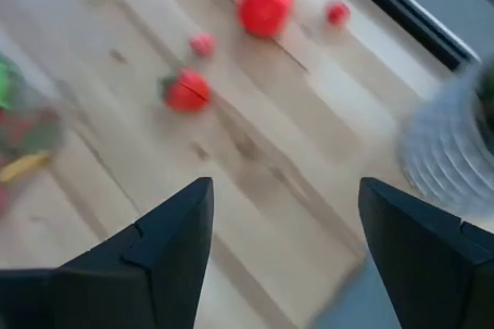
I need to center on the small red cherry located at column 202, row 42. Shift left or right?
left
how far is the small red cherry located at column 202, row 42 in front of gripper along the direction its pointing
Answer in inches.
11.5 in
